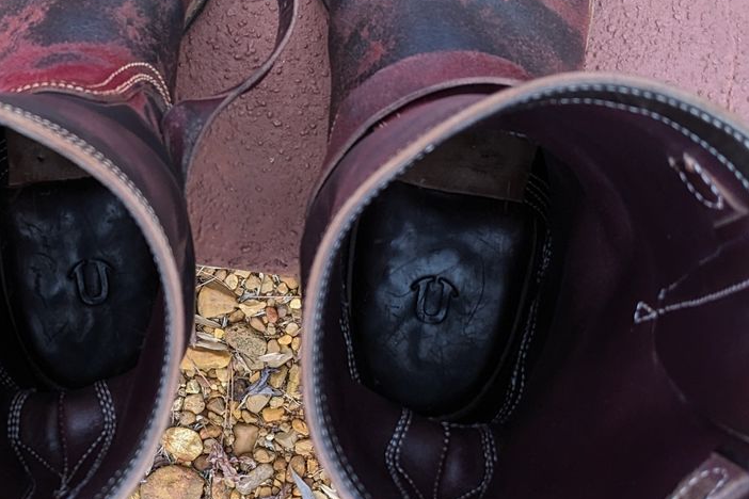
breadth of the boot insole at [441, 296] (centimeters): 8
